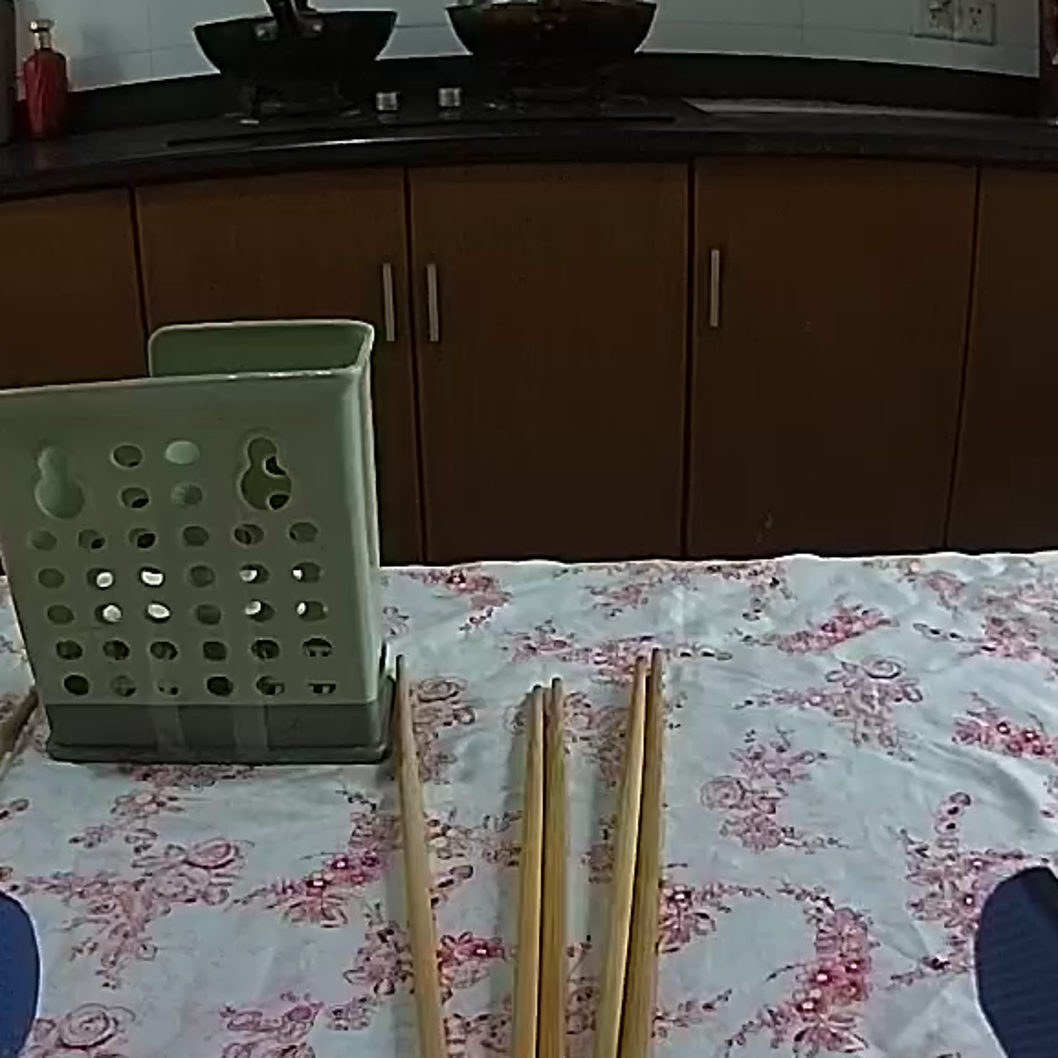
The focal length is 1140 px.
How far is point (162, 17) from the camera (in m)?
1.775
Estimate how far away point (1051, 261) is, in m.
1.434
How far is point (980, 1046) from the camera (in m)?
0.253
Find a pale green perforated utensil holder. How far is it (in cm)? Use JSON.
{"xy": [191, 519], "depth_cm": 34.3}
